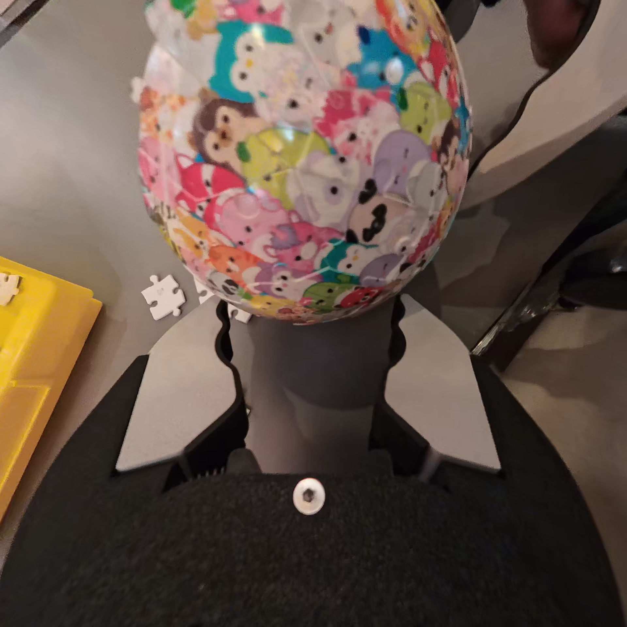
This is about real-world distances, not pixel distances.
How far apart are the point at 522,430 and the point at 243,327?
0.158 meters

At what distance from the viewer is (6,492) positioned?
167 millimetres

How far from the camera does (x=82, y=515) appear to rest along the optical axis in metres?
0.050

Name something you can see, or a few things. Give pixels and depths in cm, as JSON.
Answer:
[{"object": "puzzle ball", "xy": [305, 163], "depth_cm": 5.8}, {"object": "yellow box", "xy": [37, 356], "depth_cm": 15.9}]

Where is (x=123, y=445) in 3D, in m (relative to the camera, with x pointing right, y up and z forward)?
(-0.044, -0.031, 0.061)

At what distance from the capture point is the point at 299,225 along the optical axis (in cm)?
6.5

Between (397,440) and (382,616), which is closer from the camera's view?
(382,616)

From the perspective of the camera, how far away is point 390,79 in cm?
5.7

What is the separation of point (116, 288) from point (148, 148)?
184 mm

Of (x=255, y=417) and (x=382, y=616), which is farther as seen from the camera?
(x=255, y=417)

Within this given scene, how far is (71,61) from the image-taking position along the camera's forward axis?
277mm

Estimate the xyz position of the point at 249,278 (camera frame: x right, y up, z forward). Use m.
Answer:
(-0.019, 0.010, 0.077)

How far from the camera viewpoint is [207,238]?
0.233 ft

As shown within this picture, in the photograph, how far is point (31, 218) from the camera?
240mm

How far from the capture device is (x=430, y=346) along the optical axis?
9.0 centimetres

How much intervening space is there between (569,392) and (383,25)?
19.1 cm

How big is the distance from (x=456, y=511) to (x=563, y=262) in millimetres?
197

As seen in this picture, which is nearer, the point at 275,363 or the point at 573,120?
the point at 573,120
